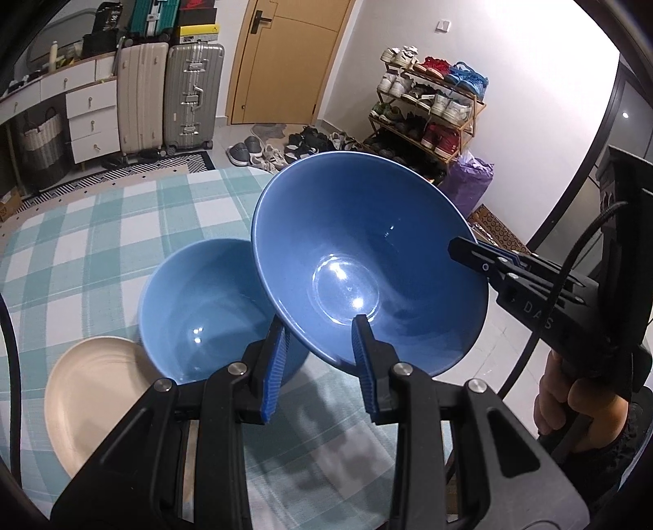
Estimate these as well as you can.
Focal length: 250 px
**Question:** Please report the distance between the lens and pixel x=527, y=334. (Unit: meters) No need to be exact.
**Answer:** About 1.38m

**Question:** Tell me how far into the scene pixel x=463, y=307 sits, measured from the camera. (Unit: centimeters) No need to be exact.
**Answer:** About 15cm

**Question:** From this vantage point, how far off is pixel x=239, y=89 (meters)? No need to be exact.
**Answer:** About 2.13m

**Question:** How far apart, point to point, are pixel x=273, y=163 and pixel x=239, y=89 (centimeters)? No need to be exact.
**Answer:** About 115cm

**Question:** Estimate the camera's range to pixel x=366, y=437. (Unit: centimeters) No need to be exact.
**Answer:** About 29cm

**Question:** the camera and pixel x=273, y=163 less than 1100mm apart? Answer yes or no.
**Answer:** No

